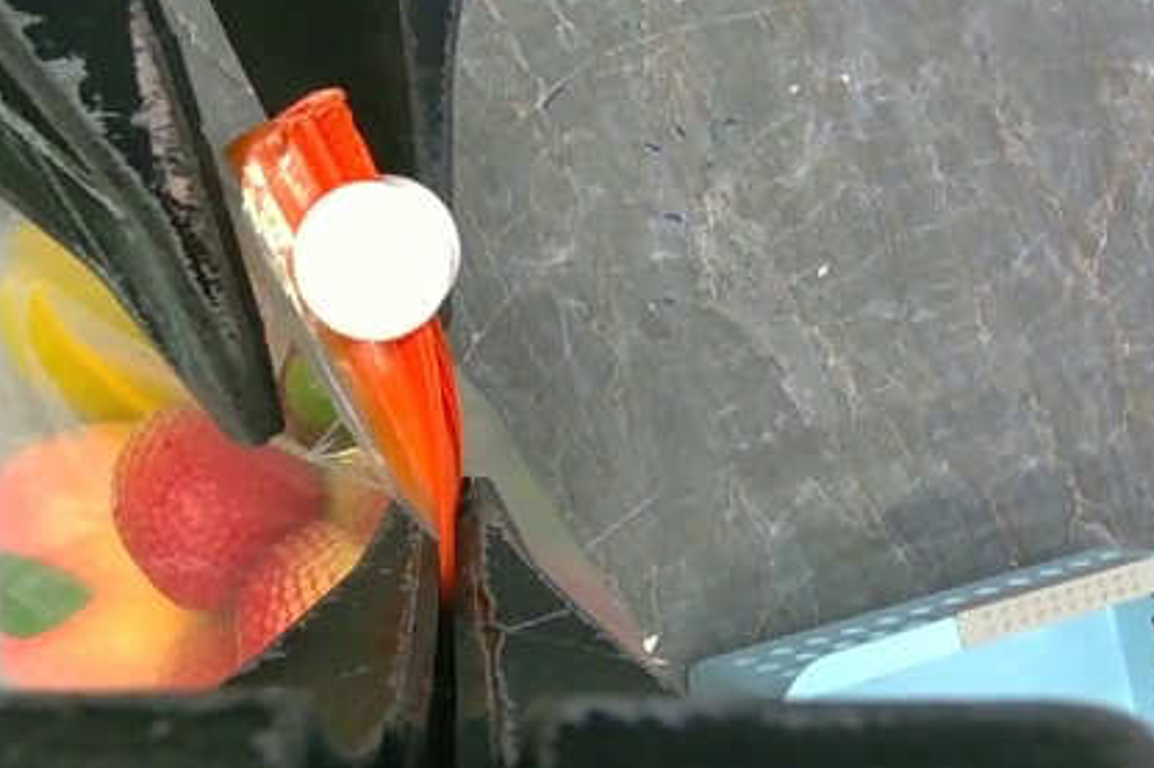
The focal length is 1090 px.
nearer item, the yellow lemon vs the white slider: the white slider
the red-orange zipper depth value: 11 cm
